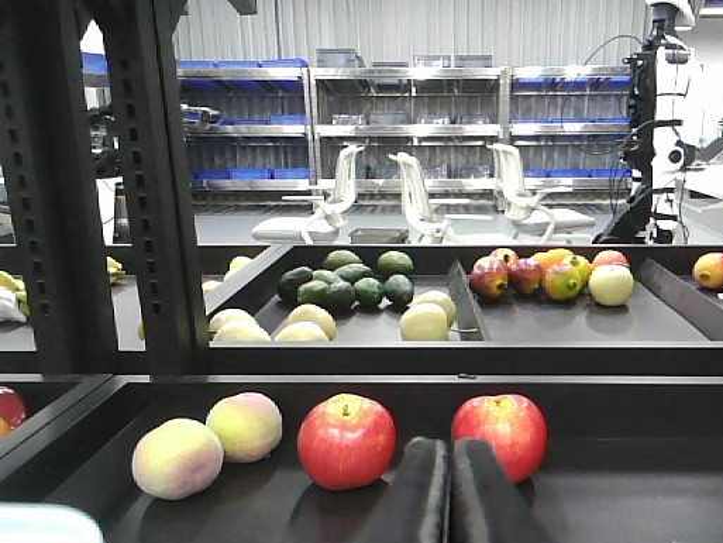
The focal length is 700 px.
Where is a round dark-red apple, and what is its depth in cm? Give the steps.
Pixel: (509, 422)
Opposite edges: (466, 400), (542, 456)
Span in the image = √((542 − 466)² + (456 − 400)²) = 94 px
Actual span ≈ 9.5 cm
Depth = focal length × actual span / span in the image = 700 × 9.5 / 94 = 70.7 cm
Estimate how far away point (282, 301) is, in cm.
136.7
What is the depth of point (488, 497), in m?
0.095
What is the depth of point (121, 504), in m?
0.687
